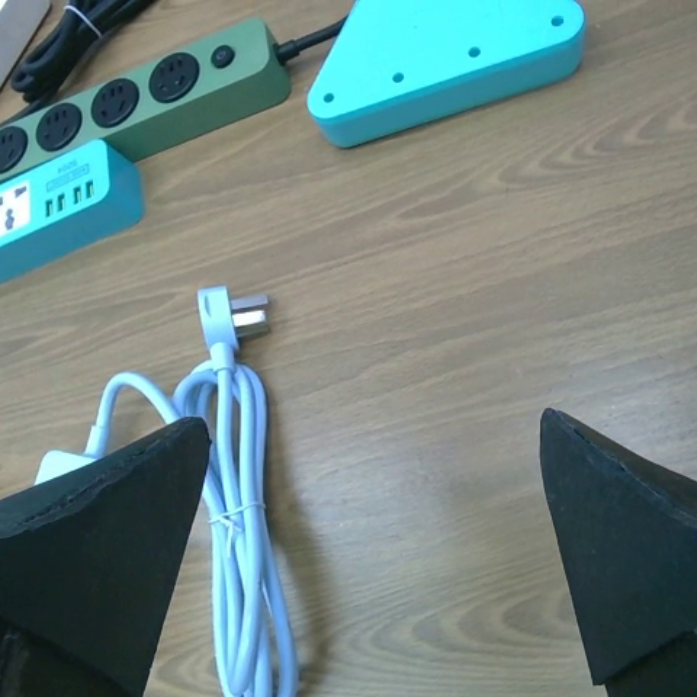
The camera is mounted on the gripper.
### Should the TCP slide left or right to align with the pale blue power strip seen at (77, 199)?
left

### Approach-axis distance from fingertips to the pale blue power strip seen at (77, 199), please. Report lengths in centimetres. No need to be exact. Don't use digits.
twenty-three centimetres

